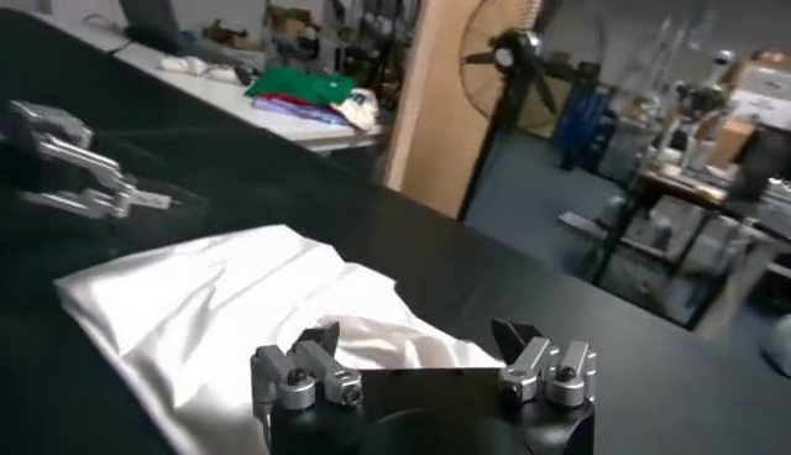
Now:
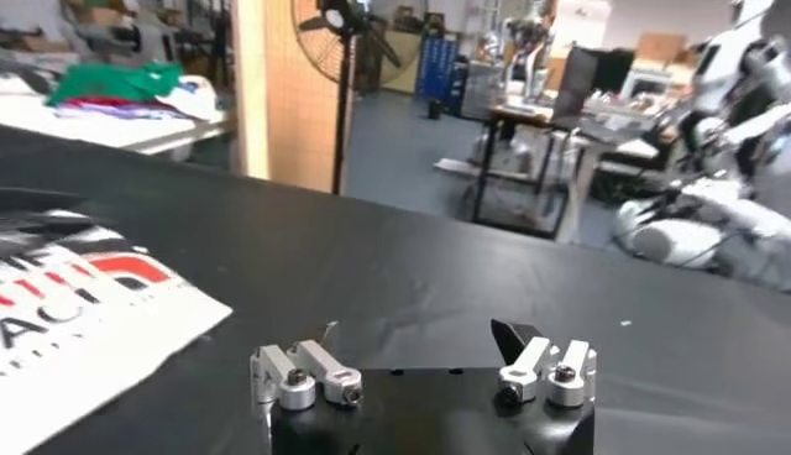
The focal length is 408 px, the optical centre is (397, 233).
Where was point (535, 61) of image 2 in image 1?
[700, 130]
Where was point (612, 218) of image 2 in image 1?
[769, 329]
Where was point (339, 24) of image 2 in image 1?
[507, 62]
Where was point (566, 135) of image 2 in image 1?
[738, 223]
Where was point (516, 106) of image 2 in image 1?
[672, 177]
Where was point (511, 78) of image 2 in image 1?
[667, 144]
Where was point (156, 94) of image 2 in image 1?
[332, 101]
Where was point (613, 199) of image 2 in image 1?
[772, 307]
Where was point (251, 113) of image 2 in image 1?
[403, 131]
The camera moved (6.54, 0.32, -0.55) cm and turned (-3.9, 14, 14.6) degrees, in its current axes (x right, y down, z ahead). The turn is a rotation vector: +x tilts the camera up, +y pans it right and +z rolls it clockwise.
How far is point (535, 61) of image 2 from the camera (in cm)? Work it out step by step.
Match in image 1: (700, 130)
Lens distortion: small
Without the rotation = (700, 130) rotated by (3.9, -14, -14.6) degrees = (539, 61)
Disparity in x = 539 - 535 = 4 px, too small to triangulate
Depth ≈ 377.0 cm
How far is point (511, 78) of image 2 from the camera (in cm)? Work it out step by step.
Match in image 1: (667, 144)
Lens distortion: small
Without the rotation = (667, 144) rotated by (3.9, -14, -14.6) degrees = (516, 78)
Disparity in x = 516 - 511 = 5 px, too small to triangulate
Depth ≈ 388.3 cm
